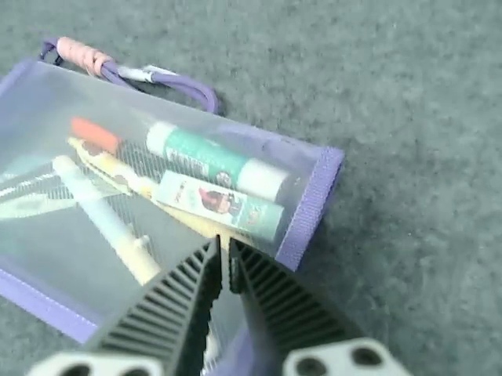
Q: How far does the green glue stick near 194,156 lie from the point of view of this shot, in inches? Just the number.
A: 7.2
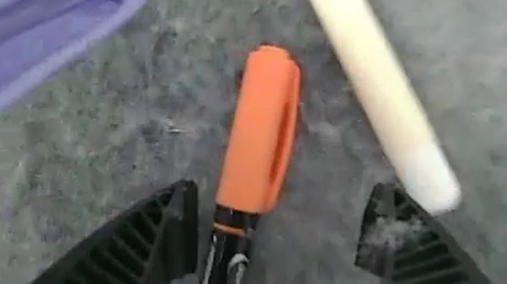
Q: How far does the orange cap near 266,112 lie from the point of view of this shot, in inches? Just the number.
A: 5.8
